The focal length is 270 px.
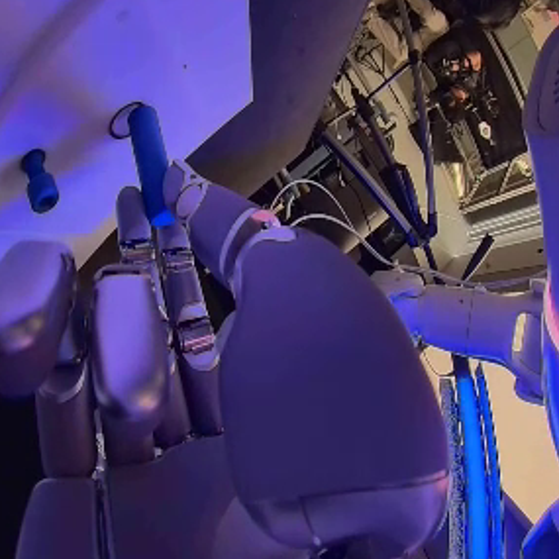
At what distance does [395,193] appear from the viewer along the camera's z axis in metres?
0.67

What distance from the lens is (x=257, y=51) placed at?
0.16m

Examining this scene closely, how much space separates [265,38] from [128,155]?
11.4 centimetres

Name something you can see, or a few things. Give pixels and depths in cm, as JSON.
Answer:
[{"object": "short blue pin", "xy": [40, 181], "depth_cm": 7.6}, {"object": "blue peg", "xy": [150, 161], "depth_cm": 11.0}]

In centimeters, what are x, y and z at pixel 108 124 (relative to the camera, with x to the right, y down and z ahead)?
(-8.3, -6.3, 10.5)

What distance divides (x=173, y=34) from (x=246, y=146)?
0.729 feet

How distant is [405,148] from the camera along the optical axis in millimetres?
2649

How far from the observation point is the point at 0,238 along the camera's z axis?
3.59 inches

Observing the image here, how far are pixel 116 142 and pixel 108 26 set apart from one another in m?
0.06

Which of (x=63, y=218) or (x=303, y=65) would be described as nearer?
(x=63, y=218)

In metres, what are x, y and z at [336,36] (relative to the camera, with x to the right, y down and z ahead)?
(0.063, -0.190, 0.218)

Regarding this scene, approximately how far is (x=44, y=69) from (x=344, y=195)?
4.866 feet

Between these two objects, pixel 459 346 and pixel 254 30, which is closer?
pixel 254 30

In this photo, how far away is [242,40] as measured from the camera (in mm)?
139

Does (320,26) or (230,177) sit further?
(230,177)

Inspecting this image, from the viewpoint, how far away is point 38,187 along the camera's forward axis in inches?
2.95

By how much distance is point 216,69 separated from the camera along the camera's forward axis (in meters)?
0.14

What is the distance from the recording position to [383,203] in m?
0.62
